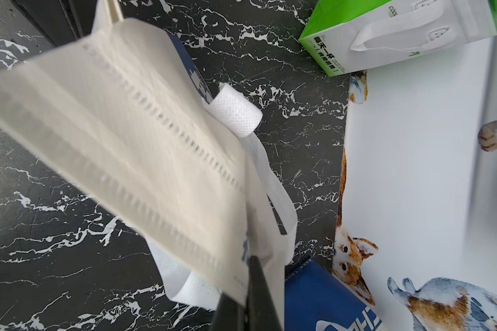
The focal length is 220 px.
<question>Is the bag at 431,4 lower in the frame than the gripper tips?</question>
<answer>no</answer>
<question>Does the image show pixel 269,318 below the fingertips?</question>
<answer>yes</answer>
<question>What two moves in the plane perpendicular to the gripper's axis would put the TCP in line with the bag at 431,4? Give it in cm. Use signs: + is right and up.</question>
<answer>[23.2, 10.5]</answer>
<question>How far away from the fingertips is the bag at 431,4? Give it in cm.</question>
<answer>36.9</answer>
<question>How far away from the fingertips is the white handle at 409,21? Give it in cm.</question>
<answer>36.7</answer>
